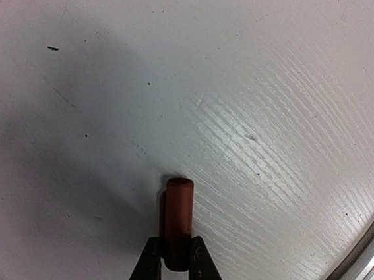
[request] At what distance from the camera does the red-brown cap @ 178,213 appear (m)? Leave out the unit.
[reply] 0.085
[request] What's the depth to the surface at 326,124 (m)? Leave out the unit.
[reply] 0.096
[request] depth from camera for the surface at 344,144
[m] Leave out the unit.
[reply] 0.098
